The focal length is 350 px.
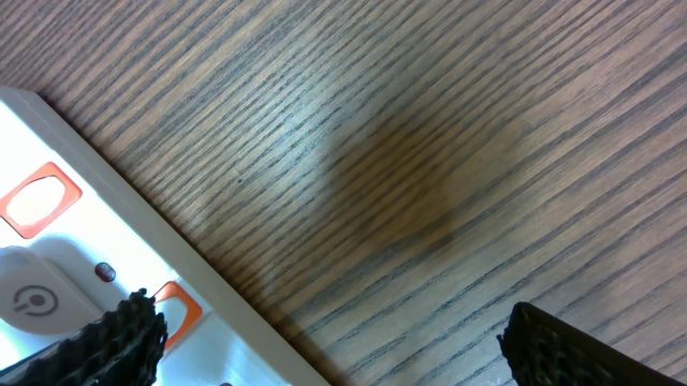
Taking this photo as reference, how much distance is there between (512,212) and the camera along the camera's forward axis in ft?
0.39

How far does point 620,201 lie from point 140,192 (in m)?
0.17

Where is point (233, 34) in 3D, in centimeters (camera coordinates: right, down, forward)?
(-3.6, -5.3, 11.7)

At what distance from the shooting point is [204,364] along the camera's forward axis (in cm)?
11.1

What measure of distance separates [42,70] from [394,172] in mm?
131

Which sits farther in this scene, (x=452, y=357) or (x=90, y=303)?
(x=452, y=357)

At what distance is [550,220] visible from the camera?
0.12 m

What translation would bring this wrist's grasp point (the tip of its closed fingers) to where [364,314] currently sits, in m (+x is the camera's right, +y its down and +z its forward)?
(0.009, 0.010, 0.032)

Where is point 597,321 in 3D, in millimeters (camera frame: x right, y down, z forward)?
(90, 45, 121)

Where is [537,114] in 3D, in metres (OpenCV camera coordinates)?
(0.064, -0.025, 0.113)

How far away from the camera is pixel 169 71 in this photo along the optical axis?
0.12m

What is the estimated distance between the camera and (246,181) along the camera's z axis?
0.406ft

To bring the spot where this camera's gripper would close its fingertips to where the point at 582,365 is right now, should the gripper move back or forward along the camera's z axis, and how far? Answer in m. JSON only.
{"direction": "back", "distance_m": 0.031}

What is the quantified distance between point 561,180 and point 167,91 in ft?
0.45

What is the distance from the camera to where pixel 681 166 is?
11.1cm

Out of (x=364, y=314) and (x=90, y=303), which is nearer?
(x=90, y=303)

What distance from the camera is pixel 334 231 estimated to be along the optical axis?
0.12 m

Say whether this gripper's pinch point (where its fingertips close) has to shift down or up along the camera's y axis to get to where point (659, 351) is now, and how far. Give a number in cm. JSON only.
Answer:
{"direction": "down", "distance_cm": 2.1}

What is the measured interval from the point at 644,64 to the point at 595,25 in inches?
0.78

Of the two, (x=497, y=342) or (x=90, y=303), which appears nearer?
(x=90, y=303)

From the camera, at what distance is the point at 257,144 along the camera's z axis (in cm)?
12.2

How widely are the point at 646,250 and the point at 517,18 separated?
3.48 inches

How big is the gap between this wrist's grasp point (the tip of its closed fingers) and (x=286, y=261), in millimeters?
38

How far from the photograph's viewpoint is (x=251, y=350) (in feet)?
0.37

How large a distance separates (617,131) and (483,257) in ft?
0.19
